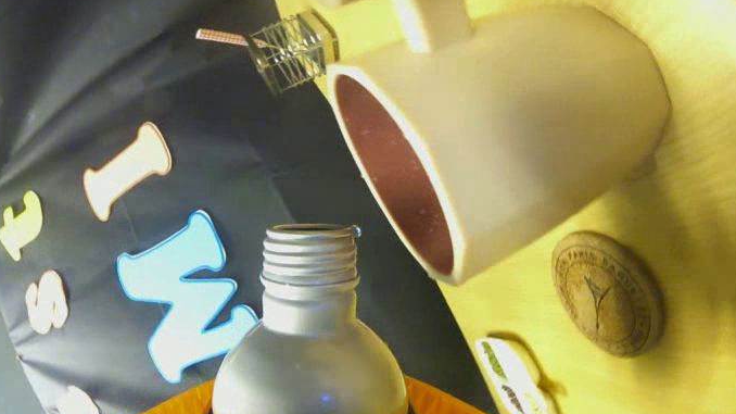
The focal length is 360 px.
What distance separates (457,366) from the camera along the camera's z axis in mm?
576

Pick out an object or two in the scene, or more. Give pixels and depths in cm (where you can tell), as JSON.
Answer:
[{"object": "brightly lit pale wooden table", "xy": [735, 190]}, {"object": "cup", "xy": [507, 148], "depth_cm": 7.9}]

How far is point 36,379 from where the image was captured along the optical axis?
622mm

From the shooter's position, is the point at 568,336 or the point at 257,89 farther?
the point at 257,89

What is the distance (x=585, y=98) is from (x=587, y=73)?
0.036ft

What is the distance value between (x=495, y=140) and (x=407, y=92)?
2.4 cm

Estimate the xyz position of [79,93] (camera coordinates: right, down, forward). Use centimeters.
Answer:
(-77.8, -39.6, 70.6)

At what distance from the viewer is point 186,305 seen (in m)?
0.633

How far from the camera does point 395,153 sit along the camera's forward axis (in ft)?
0.467

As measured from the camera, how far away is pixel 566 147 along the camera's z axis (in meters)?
0.085

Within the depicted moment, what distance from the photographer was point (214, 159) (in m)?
0.704

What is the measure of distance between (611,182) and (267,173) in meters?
0.650

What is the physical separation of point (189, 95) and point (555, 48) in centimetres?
86.6

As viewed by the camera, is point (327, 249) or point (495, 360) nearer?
point (327, 249)

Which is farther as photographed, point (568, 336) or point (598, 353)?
point (568, 336)

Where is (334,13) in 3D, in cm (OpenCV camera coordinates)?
(-2.7, -25.1, 34.6)

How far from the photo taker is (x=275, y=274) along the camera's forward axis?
94 millimetres

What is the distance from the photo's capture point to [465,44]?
0.083 m
